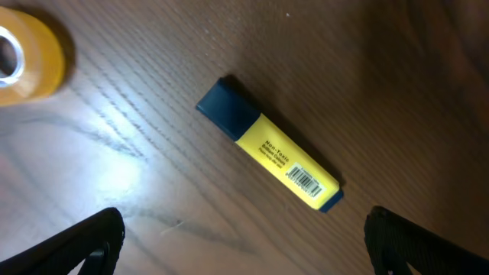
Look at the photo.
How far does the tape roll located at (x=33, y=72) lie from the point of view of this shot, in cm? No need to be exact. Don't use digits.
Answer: fourteen centimetres
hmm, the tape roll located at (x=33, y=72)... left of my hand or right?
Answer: left
